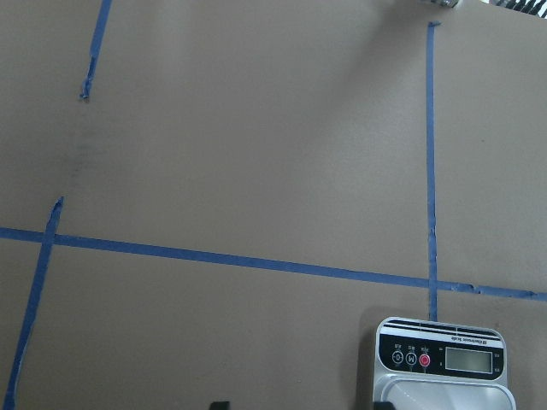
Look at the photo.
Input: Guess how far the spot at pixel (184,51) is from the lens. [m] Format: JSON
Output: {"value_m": 0.449}
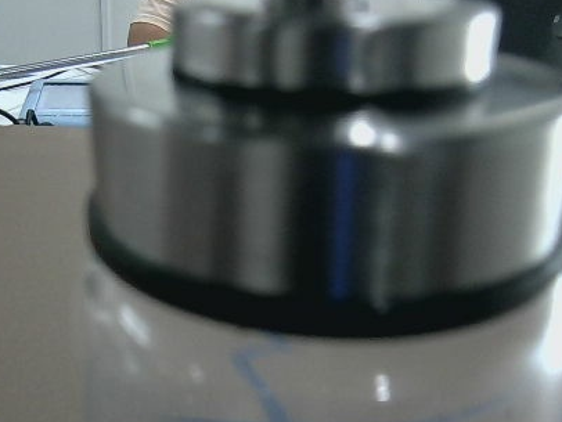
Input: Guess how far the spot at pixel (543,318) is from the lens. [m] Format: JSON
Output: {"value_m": 0.354}
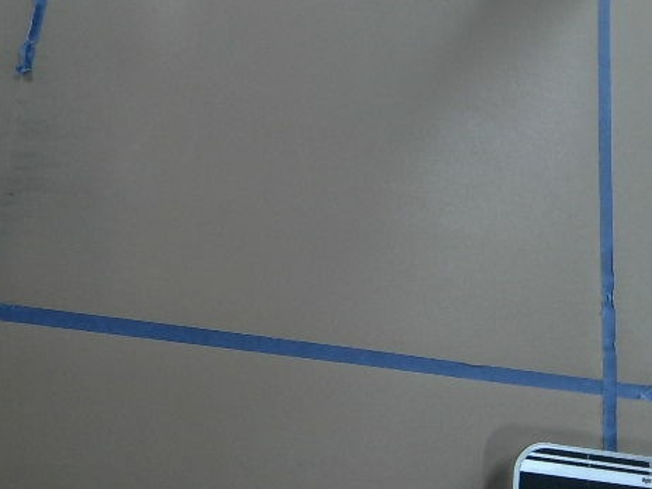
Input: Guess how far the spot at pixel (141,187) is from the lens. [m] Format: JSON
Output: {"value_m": 0.404}
